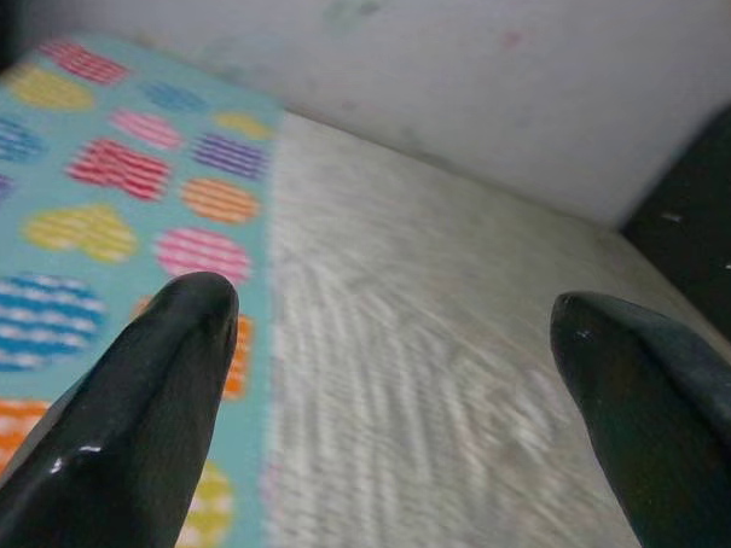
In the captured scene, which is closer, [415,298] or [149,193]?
[149,193]

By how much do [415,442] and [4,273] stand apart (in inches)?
18.81

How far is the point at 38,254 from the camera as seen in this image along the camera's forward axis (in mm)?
549

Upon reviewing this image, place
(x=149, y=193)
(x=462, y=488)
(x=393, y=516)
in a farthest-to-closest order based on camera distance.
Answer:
(x=149, y=193), (x=462, y=488), (x=393, y=516)

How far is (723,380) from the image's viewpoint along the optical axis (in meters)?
0.062

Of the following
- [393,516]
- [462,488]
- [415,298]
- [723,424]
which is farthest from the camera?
[415,298]

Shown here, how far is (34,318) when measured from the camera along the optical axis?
48.3 cm

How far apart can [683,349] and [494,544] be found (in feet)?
1.691

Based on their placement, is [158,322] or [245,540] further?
[245,540]

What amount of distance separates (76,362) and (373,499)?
12.39 inches

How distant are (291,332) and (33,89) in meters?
0.603

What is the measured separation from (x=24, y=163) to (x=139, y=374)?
0.746 m

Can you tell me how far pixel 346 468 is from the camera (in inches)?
19.61

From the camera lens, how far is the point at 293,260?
75.1 cm

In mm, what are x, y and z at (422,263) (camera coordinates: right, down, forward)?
(106, -18, 912)

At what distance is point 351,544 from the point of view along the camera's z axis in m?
0.437

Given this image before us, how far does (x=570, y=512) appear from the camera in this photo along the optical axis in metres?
0.580

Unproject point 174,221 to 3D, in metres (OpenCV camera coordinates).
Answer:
(-0.271, -0.075, 0.700)

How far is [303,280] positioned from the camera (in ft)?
2.366

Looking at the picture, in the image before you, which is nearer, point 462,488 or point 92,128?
point 462,488

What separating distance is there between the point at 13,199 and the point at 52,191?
0.161 ft

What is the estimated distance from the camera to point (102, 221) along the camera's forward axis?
635 mm

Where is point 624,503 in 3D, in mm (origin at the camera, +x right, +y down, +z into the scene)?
(41, 37, 78)
